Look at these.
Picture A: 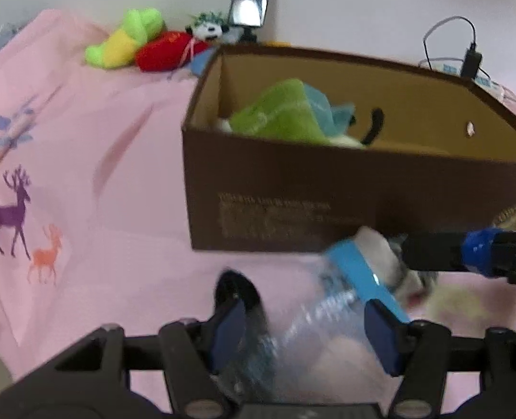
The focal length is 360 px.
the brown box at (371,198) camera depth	23cm
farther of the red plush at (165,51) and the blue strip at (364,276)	the red plush
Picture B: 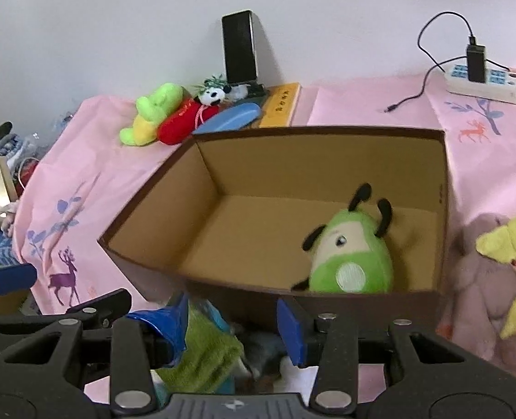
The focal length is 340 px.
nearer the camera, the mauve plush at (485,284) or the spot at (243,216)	the mauve plush at (485,284)
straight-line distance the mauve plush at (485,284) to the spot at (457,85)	47cm
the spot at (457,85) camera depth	55cm
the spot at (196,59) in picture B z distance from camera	74cm
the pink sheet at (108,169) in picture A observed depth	37cm
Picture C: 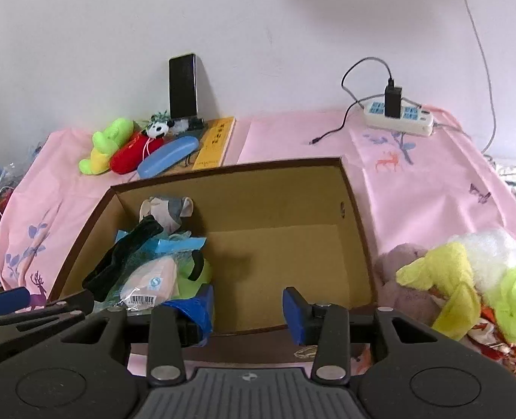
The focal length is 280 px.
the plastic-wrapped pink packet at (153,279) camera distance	24cm
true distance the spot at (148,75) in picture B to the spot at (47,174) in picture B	35cm
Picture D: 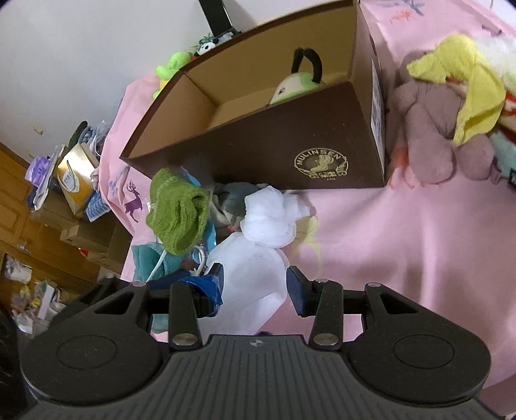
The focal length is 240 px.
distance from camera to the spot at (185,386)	4cm
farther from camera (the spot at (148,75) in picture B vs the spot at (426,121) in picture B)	the spot at (148,75) in picture B
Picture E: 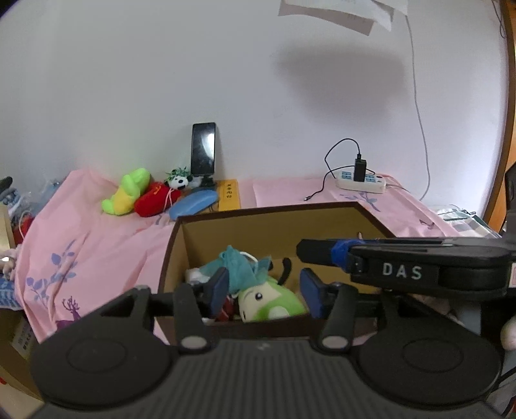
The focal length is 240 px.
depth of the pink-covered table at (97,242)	46cm
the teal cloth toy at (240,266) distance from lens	29cm
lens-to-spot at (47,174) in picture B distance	68cm
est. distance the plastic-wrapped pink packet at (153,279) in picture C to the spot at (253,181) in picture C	17cm
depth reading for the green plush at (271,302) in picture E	26cm
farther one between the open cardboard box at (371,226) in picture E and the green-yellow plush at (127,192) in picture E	the green-yellow plush
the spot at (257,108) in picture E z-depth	67cm
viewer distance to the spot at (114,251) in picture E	44cm
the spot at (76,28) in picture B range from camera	72cm
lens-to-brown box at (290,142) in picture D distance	17cm
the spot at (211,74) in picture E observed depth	60cm
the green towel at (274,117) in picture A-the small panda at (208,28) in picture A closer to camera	the green towel
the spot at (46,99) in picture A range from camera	48cm
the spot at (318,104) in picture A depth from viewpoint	28cm
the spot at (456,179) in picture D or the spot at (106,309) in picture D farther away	the spot at (456,179) in picture D
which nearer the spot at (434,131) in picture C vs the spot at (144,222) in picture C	the spot at (144,222) in picture C
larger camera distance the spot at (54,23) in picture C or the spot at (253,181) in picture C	the spot at (54,23) in picture C
